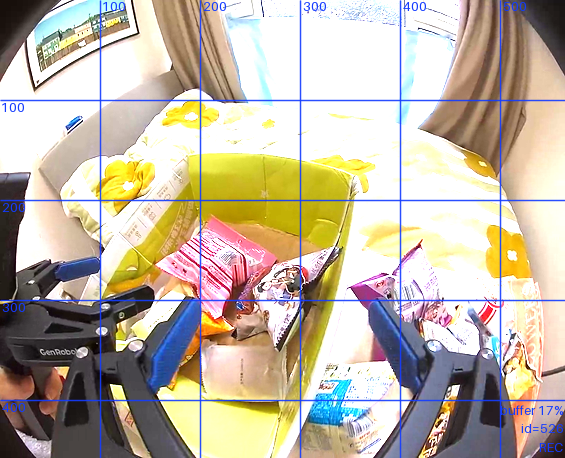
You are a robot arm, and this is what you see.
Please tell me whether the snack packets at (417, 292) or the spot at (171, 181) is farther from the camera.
The spot at (171, 181)

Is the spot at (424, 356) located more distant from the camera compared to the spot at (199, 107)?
No

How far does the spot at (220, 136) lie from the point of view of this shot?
About 0.903 m

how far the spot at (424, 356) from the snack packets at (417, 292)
About 0.144 m

